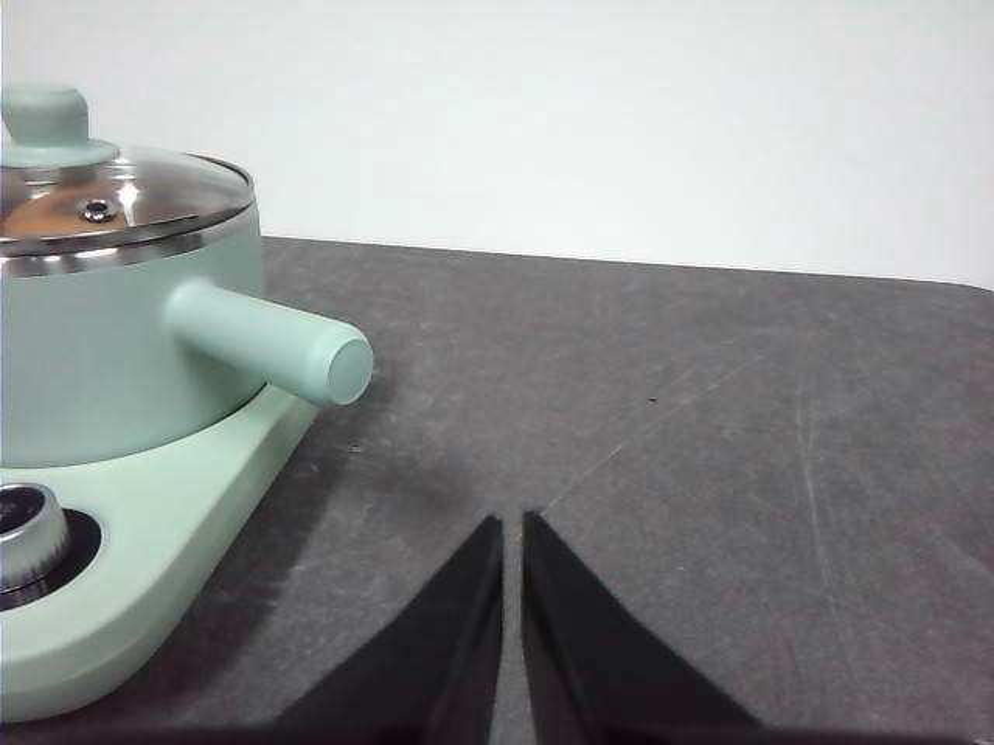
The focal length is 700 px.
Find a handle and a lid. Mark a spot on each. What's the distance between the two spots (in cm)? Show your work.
Handle: at (312, 356), depth ≈ 24.1 cm
Lid: at (78, 193), depth ≈ 27.1 cm
Difference in the image plane ≈ 11.7 cm
Depth difference = 27.1 - 24.1 = 3.0 cm
Distance = √(difference in the image plane² + depth difference²) = √(11.7² + 3.0²) = 12.1 cm
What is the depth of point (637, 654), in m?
0.078
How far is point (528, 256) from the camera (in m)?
0.726
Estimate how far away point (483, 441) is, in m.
0.413
